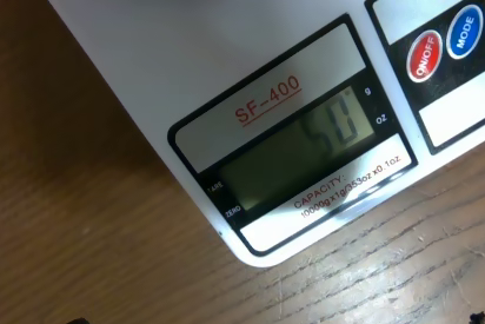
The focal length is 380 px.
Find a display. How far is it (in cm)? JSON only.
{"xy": [284, 163], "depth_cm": 13.1}
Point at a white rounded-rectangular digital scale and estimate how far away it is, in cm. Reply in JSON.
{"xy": [304, 101], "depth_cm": 12.4}
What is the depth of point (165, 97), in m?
0.12
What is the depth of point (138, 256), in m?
0.16
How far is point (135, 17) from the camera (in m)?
0.11
